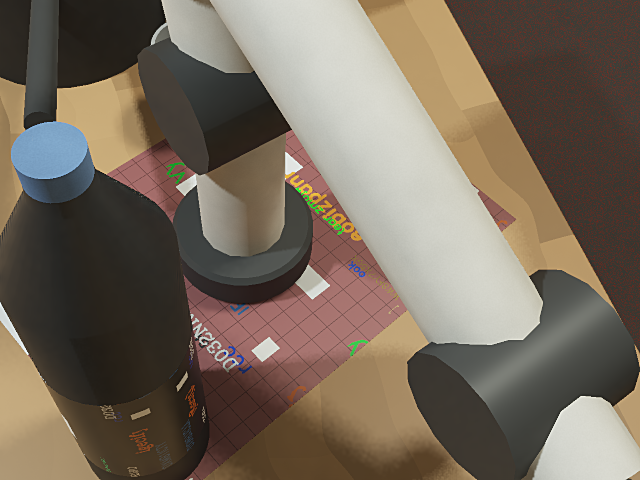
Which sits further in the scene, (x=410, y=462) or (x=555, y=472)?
(x=410, y=462)

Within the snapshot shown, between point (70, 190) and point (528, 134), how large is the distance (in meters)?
1.591

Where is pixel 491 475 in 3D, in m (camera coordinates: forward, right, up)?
(0.441, 0.090, -0.124)

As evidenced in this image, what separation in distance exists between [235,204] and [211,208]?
2.3cm

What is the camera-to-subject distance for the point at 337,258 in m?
0.683

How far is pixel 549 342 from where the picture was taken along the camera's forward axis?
0.425m

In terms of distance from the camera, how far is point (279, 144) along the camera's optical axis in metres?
0.555

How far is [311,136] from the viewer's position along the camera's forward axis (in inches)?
16.77

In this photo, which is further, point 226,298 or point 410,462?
point 226,298

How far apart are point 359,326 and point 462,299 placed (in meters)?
0.234

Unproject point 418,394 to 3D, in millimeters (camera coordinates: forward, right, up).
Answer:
(471, 55, -87)

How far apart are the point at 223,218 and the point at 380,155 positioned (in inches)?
8.37

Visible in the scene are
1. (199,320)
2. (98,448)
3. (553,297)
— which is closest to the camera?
(553,297)

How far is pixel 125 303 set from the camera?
377mm

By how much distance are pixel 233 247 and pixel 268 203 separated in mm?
54

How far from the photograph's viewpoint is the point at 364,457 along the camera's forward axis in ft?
1.939

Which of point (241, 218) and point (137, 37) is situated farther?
point (137, 37)

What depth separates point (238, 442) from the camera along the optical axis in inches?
23.33

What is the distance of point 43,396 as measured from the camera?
1.987ft

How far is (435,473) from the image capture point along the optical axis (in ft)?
1.925

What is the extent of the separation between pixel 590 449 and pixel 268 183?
0.902 feet

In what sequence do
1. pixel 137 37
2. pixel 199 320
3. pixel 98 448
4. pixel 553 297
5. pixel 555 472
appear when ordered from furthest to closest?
pixel 137 37
pixel 199 320
pixel 98 448
pixel 553 297
pixel 555 472

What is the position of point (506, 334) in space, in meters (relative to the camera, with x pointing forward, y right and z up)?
(0.424, 0.095, -0.048)
